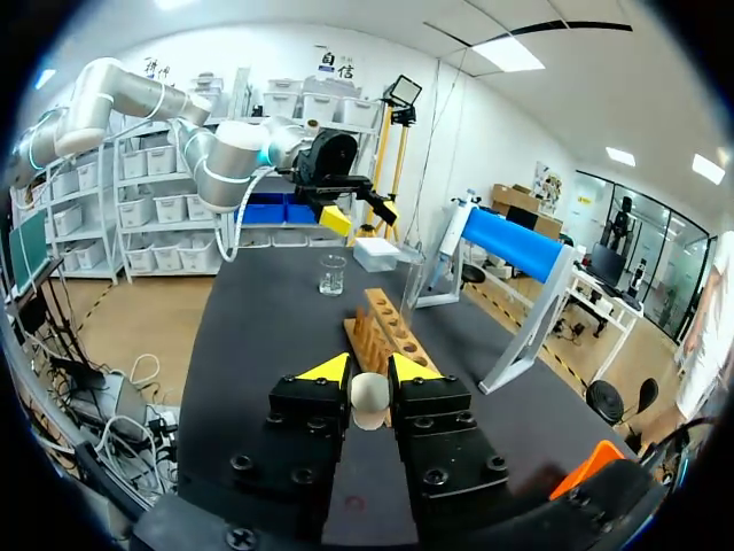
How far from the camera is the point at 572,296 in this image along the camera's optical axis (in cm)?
233.7

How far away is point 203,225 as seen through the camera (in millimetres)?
1619

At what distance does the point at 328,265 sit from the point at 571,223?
629.6 cm

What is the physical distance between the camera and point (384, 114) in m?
1.662

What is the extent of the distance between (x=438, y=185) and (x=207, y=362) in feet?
9.799

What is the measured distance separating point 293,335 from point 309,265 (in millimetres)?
320

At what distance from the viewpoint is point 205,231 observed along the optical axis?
1.814 m

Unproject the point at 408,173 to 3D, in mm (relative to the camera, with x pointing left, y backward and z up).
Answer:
(-417, -2589, 1080)

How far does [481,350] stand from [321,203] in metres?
0.426

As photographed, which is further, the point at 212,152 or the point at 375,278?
the point at 375,278

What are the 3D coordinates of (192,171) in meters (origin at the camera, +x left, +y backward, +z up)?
(0.406, -0.401, 0.219)

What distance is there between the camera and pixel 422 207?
9.388ft

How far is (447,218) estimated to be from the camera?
513 mm

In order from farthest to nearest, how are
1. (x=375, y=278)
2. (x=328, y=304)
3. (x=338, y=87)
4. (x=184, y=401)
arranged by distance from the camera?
1. (x=338, y=87)
2. (x=375, y=278)
3. (x=328, y=304)
4. (x=184, y=401)

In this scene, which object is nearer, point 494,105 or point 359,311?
point 359,311

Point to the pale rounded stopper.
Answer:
(371, 400)

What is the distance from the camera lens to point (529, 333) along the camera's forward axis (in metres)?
0.308

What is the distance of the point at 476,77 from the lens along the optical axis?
88.77 inches
